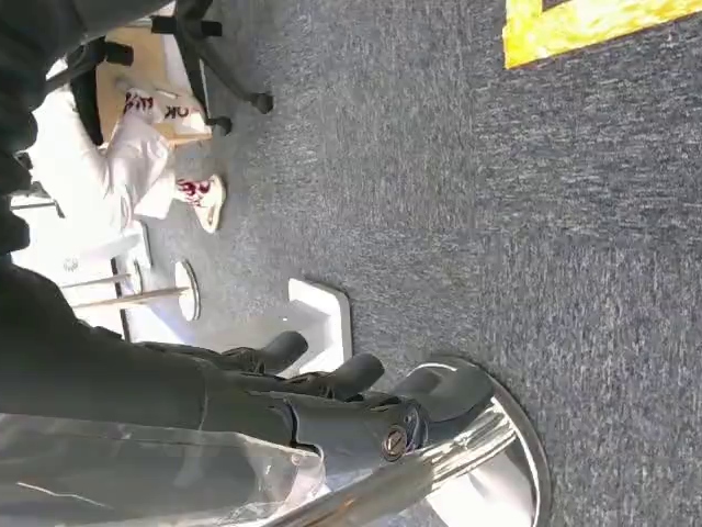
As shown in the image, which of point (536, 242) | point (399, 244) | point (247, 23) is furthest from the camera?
point (247, 23)

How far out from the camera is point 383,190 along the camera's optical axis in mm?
1033

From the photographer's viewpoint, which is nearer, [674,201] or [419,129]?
[674,201]

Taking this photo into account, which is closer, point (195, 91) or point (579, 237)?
point (579, 237)

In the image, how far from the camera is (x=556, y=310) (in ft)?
2.37

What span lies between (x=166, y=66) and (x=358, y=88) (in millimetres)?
999

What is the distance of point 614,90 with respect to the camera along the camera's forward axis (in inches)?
23.52

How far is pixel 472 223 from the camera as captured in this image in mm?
834

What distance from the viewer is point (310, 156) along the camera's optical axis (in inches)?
50.21

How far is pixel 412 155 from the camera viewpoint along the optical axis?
93.7cm

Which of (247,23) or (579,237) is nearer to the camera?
(579,237)

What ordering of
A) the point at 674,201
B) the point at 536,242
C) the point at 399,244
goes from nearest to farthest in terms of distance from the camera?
the point at 674,201 → the point at 536,242 → the point at 399,244

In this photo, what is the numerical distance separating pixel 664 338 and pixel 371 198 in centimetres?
64.4

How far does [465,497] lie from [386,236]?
1.823ft

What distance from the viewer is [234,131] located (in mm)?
1712

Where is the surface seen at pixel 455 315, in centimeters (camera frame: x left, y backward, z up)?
(-19.9, -90.9, -10.0)

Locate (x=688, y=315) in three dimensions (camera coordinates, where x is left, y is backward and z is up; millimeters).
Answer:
(-403, -568, -62)

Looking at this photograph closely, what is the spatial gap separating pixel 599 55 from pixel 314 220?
0.84m

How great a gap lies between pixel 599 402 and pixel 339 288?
0.71 meters

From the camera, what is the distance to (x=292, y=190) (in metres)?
1.41

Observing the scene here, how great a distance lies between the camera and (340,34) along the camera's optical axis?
42.18 inches

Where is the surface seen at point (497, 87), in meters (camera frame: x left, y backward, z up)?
(-0.228, -0.743, 0.275)

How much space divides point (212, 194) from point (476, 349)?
1419 millimetres
